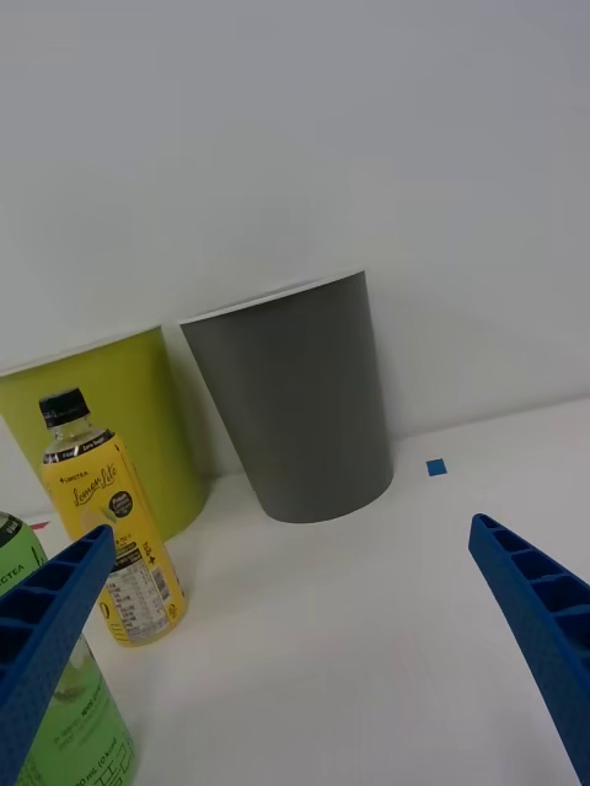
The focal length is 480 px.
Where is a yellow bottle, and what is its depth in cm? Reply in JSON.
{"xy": [132, 531], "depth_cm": 36.4}
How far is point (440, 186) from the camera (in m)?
0.546
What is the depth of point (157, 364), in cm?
52.9
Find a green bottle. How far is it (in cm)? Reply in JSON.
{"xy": [55, 725], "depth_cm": 23.6}
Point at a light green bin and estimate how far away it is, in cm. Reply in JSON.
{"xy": [118, 419], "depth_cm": 48.6}
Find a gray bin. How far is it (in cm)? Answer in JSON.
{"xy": [302, 405], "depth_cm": 44.9}
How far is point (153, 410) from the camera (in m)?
0.517
